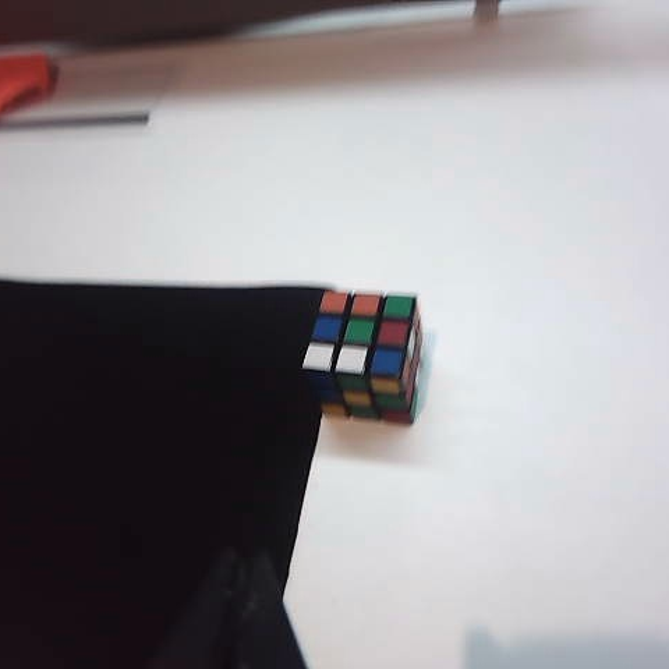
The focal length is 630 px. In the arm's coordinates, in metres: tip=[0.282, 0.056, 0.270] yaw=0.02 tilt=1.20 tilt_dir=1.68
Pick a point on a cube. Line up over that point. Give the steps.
Cube: pixel (364, 356)
Spot straight below the gripper: below the image
Offset right in the image ≈ -0.004 m
Offset up in the image ≈ 0.168 m
Image right, in the arm's axes = (cos(yaw), sin(yaw)) = (cos(0.02), sin(0.02)) = (1.000, 0.020)
Image up, in the arm's axes = (-sin(yaw), cos(yaw)) = (-0.020, 1.000)
Move = offset right × image right + offset up × image up = -0.004 × (1.000, 0.020) + 0.168 × (-0.020, 1.000) = (-0.007, 0.168) m
New position = tip + move = (0.282, 0.056) + (-0.007, 0.168) = (0.275, 0.224) m
Length of the move = √((-0.007)² + 0.168²) = 0.168 m
Lined up to begin with (within 0.02 m)? 0.168 ≥ 0.02, so no
